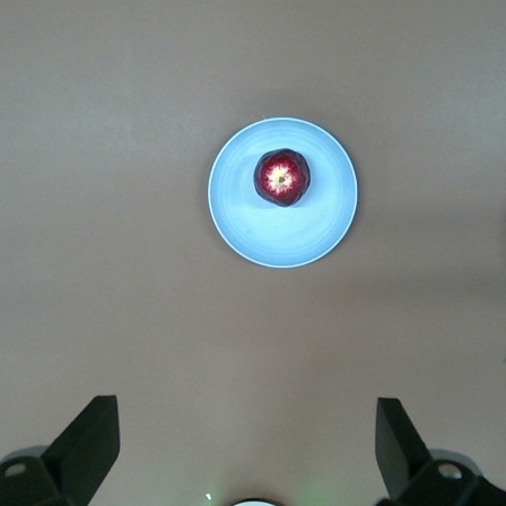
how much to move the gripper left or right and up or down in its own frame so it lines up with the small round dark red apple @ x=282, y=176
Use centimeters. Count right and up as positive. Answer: [1.9, 12.7]
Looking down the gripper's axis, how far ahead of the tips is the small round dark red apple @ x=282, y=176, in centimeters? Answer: 36.8
